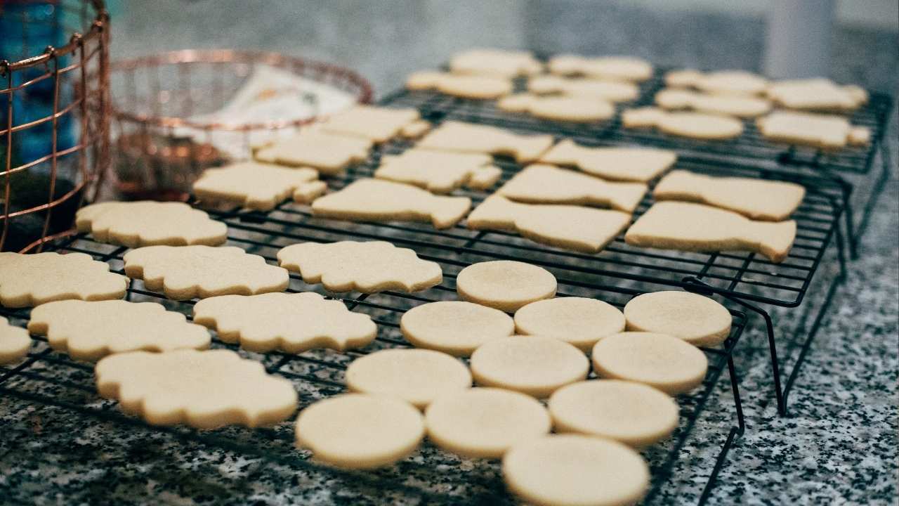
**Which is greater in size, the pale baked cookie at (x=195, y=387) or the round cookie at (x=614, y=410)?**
The pale baked cookie

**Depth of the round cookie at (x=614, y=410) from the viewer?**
69.5 cm

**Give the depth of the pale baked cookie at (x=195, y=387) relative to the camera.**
70.2 cm

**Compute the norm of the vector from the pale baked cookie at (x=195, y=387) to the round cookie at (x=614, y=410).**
20.1 cm

